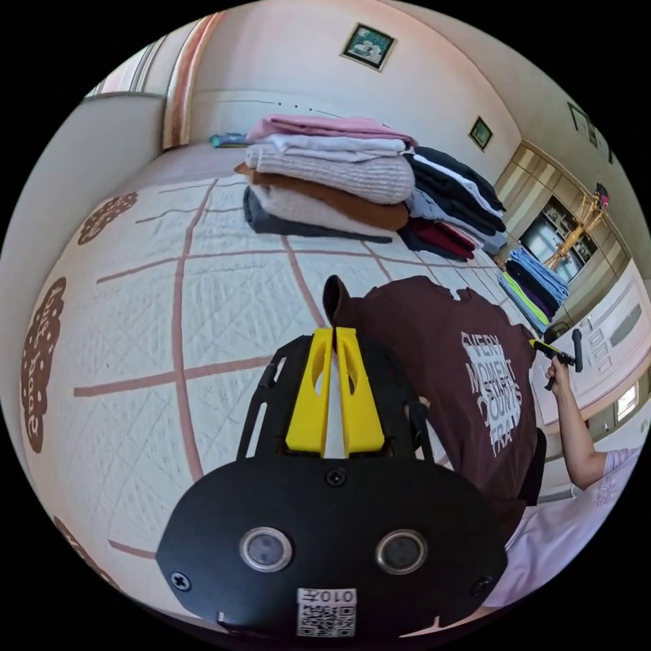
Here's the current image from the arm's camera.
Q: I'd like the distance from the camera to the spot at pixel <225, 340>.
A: Approximately 227mm
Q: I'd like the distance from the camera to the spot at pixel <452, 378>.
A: Approximately 284mm
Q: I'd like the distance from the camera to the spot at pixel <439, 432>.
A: Approximately 232mm
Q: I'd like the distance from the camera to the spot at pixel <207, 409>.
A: Approximately 178mm
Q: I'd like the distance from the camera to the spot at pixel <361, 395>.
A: Approximately 79mm
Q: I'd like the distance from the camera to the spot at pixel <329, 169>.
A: Approximately 262mm
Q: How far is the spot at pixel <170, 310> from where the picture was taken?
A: Approximately 219mm
